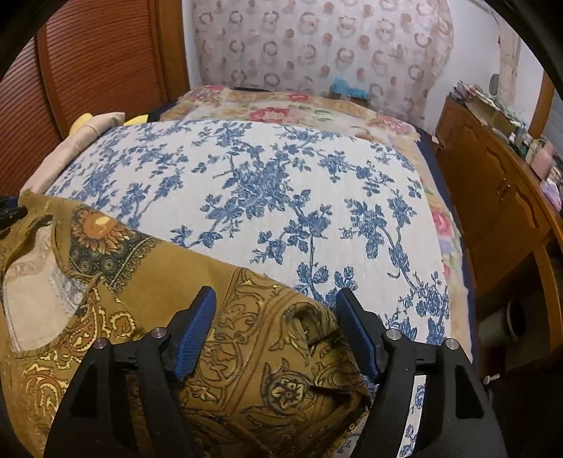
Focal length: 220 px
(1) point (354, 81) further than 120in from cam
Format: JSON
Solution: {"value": false}
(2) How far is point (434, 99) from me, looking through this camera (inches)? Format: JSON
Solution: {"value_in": 47.8}
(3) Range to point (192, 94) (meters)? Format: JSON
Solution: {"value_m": 1.067}
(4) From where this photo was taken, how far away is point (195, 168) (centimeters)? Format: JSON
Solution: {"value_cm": 20.3}
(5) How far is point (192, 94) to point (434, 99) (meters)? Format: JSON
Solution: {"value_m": 1.910}
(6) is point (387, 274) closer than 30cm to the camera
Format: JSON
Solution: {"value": true}
